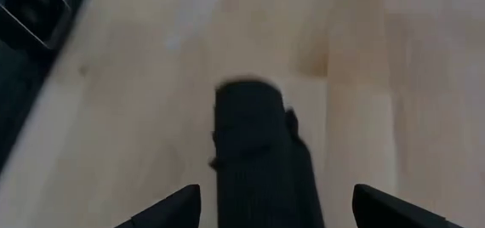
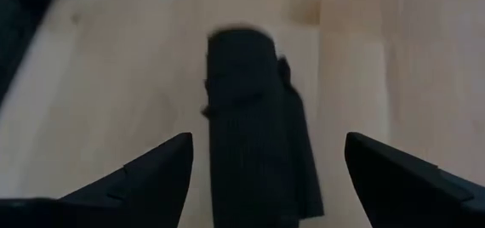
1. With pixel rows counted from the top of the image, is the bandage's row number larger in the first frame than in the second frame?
yes
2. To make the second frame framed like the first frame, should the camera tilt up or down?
up
